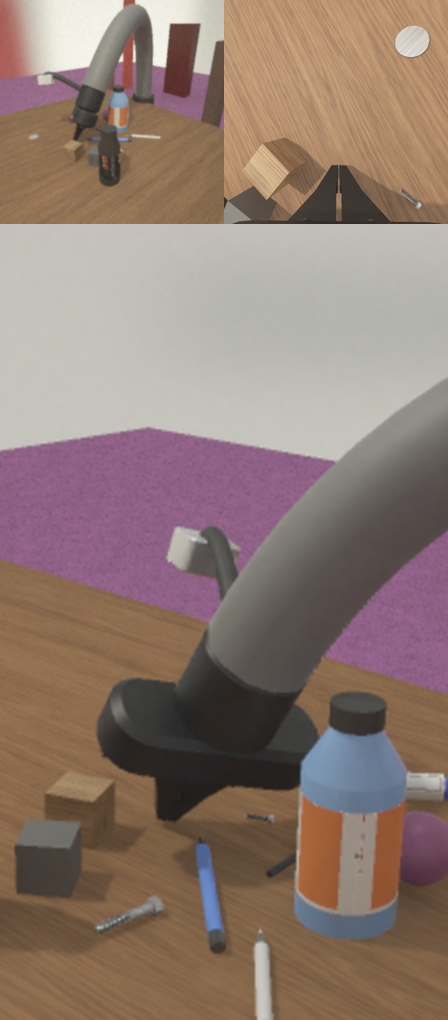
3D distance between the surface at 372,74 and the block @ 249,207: 16.1cm.
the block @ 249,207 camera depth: 15.1cm.
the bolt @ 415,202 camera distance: 13.2cm.
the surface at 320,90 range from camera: 15.7cm.
